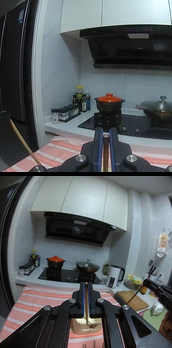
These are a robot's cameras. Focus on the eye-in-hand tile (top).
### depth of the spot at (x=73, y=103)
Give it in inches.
around 51.7 in

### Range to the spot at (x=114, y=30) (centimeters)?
around 91.1 cm

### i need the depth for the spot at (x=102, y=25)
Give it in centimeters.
around 93.6 cm

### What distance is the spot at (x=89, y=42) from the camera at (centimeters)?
around 116.6 cm

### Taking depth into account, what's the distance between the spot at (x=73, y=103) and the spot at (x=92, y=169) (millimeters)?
around 1256 mm

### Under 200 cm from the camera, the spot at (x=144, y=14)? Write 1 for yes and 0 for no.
1

